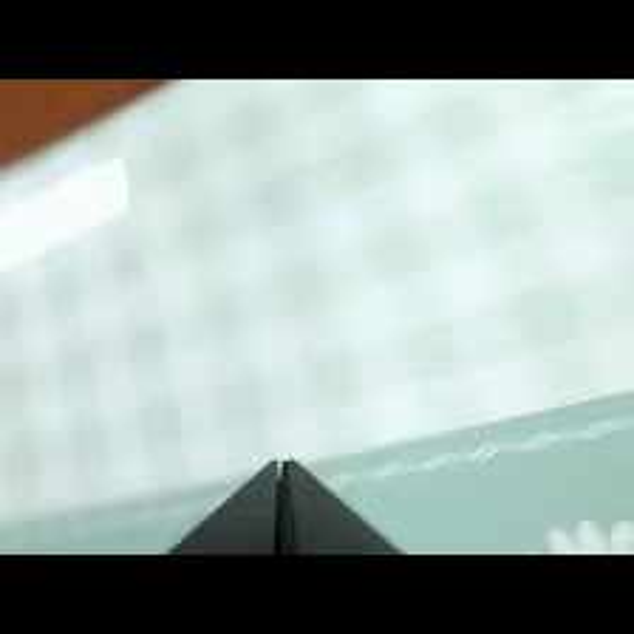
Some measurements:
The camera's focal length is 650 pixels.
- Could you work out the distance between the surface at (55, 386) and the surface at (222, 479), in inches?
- 7.7 in
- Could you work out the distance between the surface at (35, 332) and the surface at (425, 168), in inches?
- 15.2 in
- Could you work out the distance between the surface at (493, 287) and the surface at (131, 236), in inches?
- 12.6 in
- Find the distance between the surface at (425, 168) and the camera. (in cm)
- 48.3 cm
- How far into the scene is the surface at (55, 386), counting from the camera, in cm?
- 60.2 cm
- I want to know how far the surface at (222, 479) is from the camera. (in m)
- 0.520 m
